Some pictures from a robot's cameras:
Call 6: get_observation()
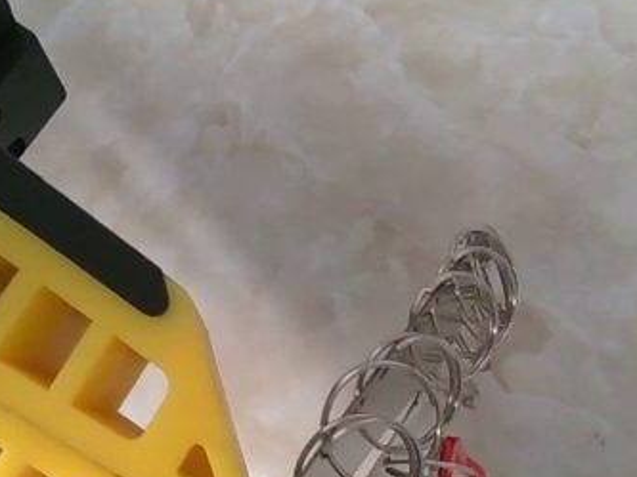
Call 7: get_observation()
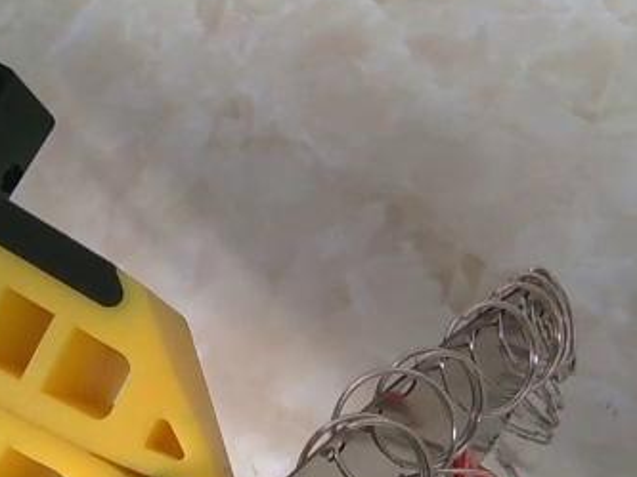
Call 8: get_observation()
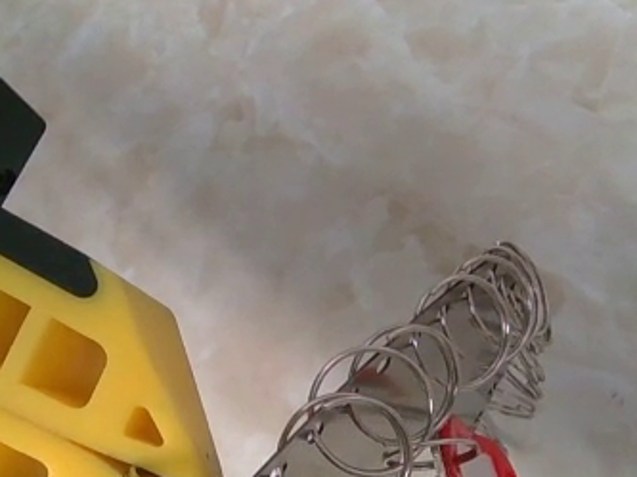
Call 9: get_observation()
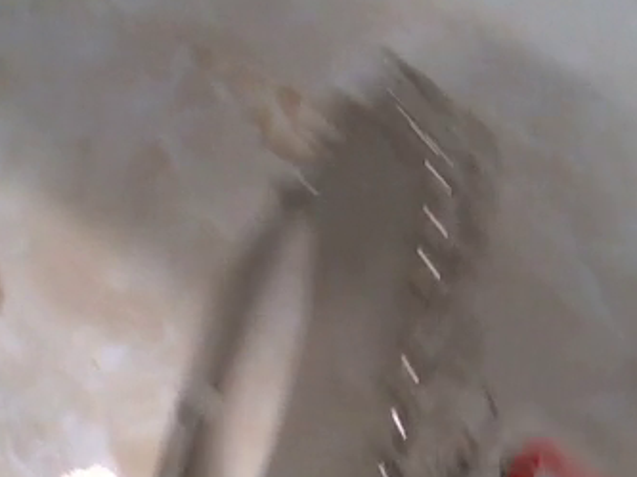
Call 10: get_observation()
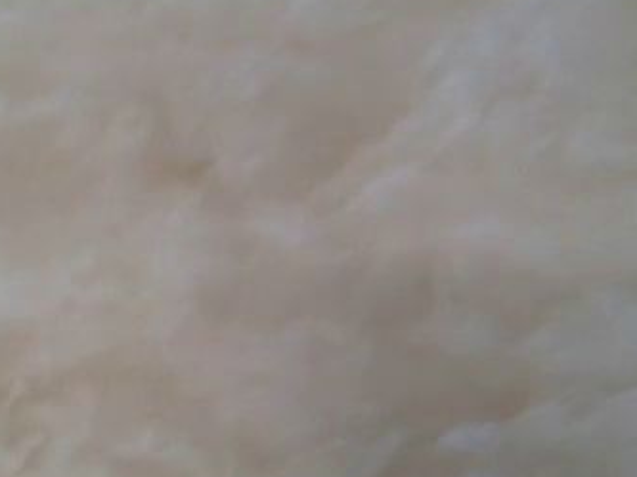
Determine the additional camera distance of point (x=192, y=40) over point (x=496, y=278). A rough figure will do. approximately 46 mm
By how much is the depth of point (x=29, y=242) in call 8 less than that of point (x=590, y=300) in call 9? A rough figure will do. 91 mm
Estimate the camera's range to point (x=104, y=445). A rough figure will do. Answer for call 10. approximately 204 mm
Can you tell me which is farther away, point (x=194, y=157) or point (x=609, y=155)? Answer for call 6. point (x=194, y=157)
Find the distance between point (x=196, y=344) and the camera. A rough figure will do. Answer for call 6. approximately 101 mm
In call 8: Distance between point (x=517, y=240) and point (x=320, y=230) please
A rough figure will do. approximately 75 mm
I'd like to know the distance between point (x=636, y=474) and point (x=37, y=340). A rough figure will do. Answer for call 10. approximately 171 mm
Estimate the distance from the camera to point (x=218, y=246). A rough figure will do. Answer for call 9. approximately 234 mm
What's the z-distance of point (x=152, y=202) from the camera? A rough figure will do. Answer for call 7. approximately 327 mm
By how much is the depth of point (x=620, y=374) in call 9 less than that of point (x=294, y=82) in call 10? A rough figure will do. 63 mm
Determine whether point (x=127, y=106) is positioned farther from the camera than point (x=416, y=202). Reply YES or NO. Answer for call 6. YES
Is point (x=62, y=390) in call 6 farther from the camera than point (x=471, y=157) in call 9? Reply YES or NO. NO
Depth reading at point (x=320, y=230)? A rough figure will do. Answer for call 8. approximately 294 mm
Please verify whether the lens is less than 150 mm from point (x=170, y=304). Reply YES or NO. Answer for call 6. YES
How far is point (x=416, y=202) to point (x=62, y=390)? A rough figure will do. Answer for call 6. approximately 204 mm
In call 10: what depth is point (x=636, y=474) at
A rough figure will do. approximately 192 mm
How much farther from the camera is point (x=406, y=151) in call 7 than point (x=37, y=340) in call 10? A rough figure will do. 77 mm
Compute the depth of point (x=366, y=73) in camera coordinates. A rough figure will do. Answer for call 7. approximately 322 mm
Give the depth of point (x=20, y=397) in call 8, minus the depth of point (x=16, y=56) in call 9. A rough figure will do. -179 mm
